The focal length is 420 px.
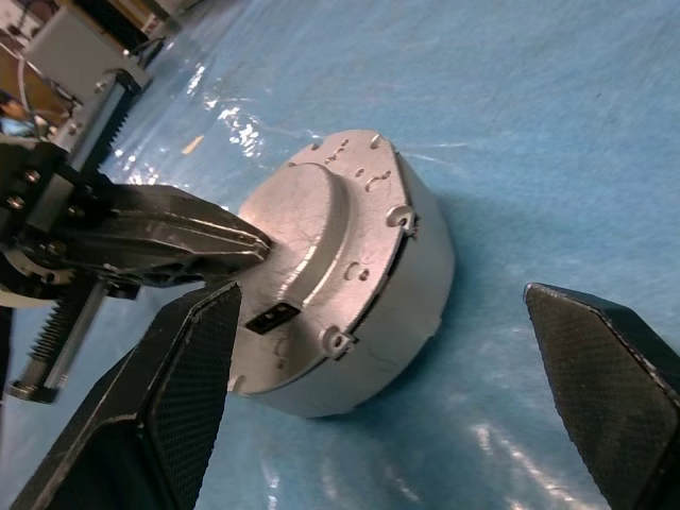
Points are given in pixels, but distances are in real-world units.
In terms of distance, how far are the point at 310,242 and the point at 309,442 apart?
69 mm

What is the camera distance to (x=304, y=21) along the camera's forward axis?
1.181 feet

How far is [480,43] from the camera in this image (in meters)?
0.189

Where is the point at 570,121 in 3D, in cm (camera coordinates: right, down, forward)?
(7.7, -4.5, 13.8)

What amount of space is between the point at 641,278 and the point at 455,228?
5.7 cm

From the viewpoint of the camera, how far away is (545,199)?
0.130 meters

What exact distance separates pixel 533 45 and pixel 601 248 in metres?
0.100

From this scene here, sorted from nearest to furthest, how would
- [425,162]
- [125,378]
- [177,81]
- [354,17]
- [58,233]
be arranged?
[125,378], [58,233], [425,162], [354,17], [177,81]

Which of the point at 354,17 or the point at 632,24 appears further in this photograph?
the point at 354,17

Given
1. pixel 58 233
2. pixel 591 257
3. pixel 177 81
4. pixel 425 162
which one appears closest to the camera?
pixel 591 257

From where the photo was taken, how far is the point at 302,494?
0.131 metres

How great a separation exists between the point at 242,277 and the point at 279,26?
0.355m

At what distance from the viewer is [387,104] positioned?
213 mm

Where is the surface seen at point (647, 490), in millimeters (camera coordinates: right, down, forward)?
(45, 33, 60)

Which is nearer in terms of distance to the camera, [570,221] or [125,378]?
[125,378]

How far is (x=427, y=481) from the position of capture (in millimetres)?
109

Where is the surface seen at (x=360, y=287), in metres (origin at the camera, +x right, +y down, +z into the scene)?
(0.007, 0.008, 0.107)

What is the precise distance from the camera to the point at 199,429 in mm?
74

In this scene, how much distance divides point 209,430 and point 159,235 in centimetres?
7.0

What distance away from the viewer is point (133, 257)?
0.133 metres

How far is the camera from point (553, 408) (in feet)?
0.327

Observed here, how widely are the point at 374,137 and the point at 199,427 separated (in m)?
0.100
